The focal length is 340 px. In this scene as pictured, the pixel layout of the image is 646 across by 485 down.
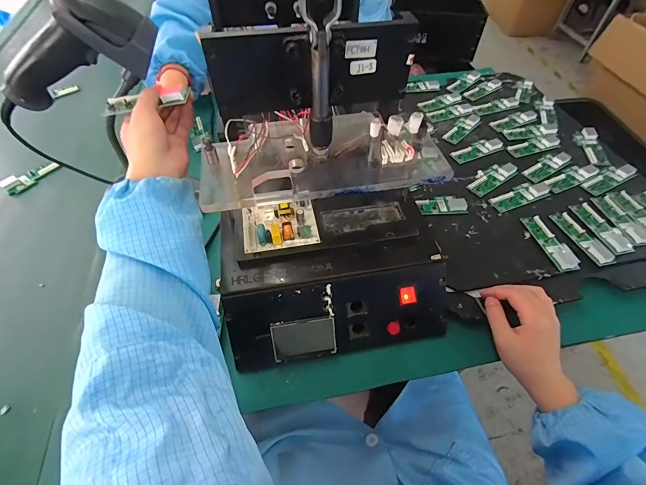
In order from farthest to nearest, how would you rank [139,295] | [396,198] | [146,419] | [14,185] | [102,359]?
[14,185], [396,198], [139,295], [102,359], [146,419]

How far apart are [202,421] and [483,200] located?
0.51 m

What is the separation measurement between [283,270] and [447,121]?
0.51 meters

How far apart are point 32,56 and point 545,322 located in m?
0.64

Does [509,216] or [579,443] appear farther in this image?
[509,216]

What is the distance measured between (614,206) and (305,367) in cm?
54.0

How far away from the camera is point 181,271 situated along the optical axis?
0.978 feet

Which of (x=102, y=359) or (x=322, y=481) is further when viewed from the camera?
(x=322, y=481)

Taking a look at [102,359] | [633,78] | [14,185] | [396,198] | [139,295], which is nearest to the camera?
[102,359]

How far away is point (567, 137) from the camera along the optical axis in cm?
65.0

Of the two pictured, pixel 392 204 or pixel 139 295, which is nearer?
pixel 139 295

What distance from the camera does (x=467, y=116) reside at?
691 mm

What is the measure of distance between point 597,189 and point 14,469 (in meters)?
0.86

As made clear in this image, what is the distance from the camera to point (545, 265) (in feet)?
1.53

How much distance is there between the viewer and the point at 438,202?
54.3cm

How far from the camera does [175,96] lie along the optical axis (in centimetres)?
37.9

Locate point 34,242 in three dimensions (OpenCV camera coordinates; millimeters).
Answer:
(-444, 0, 521)

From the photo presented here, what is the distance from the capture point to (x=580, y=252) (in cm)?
47.6

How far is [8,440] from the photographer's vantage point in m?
0.36

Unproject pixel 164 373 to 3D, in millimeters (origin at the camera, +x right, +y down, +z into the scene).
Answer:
(-121, 100, 258)

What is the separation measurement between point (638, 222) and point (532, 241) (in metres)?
0.17

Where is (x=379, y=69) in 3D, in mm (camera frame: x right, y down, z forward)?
(57, -175, 342)

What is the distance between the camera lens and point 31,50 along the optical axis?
14.11 inches
